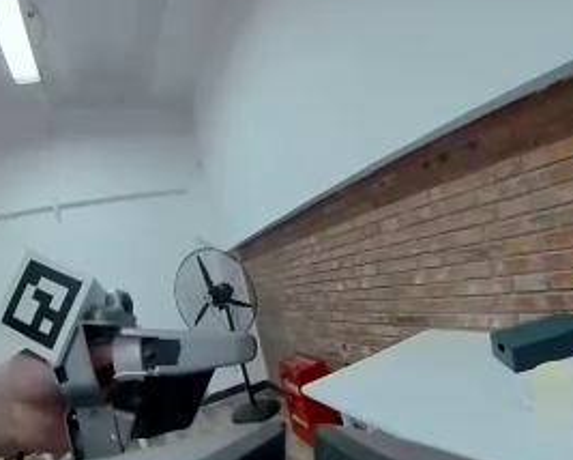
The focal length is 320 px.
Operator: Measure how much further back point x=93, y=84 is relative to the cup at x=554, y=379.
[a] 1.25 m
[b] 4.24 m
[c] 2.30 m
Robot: [c] 2.30 m
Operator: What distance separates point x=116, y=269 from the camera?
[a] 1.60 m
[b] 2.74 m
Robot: [b] 2.74 m
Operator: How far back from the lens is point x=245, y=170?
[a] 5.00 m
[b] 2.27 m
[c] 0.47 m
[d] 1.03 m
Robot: [b] 2.27 m
